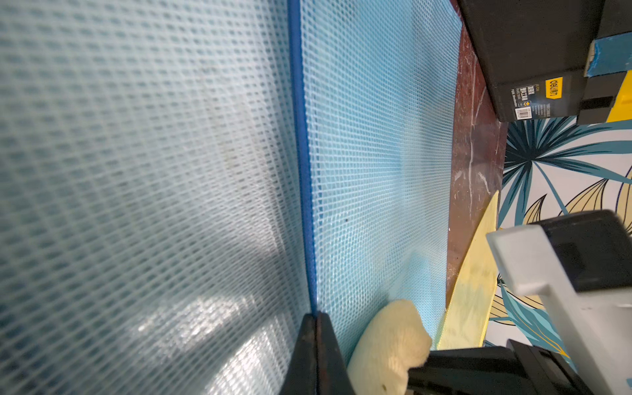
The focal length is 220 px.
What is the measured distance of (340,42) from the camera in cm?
10.8

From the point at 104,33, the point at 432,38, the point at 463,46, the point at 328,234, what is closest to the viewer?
the point at 104,33

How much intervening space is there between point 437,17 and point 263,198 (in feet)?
0.76

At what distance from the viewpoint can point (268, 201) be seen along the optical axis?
9.1cm

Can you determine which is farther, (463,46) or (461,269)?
(461,269)

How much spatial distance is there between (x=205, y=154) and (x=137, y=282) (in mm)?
40

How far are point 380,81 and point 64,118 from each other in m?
0.14

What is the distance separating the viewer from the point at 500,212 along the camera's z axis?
57.3 cm

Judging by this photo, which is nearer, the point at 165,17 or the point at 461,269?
the point at 165,17

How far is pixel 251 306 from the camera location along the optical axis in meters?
0.09

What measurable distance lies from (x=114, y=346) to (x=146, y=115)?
0.200 ft

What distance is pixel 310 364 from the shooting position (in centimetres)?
6.7

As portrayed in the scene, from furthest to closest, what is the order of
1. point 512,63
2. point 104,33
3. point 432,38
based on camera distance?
point 512,63 > point 432,38 > point 104,33

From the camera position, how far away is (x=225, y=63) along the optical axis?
73 millimetres

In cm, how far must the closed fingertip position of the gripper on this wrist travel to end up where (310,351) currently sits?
2.4

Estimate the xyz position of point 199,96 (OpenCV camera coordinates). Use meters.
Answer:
(-0.036, -0.029, 0.069)

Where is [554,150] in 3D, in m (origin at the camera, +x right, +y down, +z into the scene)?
(0.554, -0.099, 0.511)

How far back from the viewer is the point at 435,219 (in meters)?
0.23

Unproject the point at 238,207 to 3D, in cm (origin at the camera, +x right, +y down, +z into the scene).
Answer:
(-2.8, 0.4, 8.2)

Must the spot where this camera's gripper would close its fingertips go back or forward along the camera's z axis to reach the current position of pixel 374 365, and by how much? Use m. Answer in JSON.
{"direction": "forward", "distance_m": 0.031}

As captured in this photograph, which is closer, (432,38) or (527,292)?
(527,292)

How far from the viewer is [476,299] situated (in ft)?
1.31

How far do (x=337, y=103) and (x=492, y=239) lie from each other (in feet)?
0.36

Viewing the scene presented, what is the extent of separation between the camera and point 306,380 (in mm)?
61

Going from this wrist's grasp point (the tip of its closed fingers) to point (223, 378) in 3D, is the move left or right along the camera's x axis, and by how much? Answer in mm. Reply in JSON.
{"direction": "left", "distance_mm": 35}

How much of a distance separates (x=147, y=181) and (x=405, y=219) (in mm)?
163

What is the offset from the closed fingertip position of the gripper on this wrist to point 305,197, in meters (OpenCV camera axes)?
(-0.005, -0.050, 0.006)
